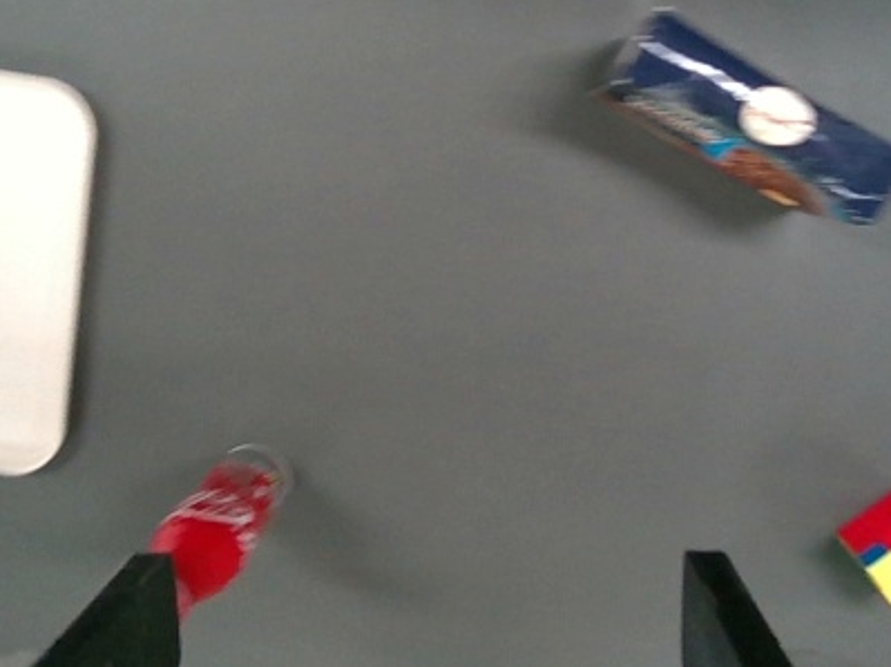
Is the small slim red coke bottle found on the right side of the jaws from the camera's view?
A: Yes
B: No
B

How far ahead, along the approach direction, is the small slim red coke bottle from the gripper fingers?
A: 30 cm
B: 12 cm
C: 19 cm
A

